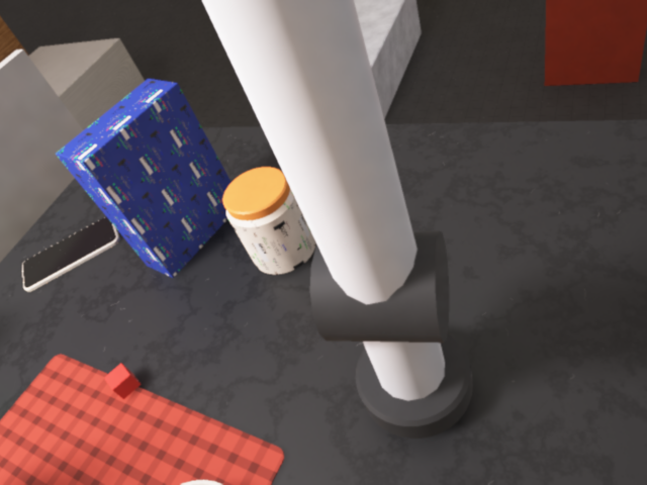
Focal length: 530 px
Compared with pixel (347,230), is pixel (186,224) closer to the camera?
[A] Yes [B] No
[B]
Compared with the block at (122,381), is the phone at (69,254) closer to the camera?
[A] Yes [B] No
[B]
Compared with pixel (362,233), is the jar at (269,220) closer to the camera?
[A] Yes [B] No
[B]
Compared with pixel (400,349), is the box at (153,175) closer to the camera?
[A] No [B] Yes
[A]
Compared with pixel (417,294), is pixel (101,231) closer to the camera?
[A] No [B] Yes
[A]
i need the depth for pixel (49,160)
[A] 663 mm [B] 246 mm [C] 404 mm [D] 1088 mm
[D]
